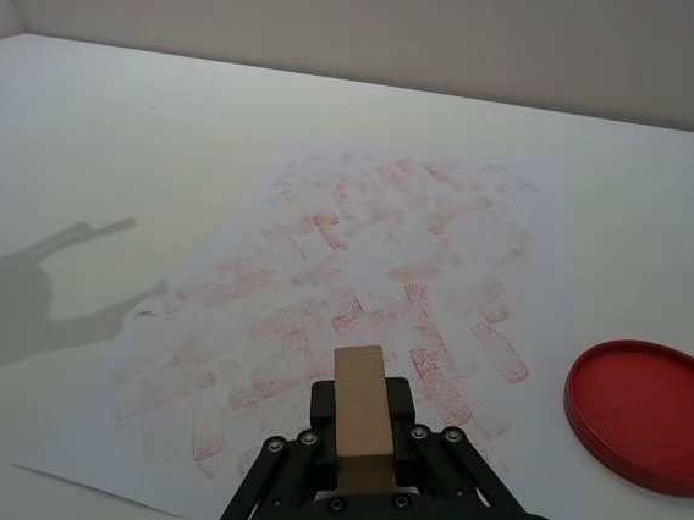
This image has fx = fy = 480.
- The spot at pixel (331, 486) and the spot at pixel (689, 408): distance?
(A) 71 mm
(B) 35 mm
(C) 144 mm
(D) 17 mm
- C
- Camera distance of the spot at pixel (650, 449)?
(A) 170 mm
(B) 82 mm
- A
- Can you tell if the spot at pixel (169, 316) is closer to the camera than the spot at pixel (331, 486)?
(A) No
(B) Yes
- A
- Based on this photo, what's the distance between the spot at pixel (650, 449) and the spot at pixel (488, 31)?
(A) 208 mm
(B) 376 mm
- B
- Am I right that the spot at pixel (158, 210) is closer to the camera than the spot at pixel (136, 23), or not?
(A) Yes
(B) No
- A
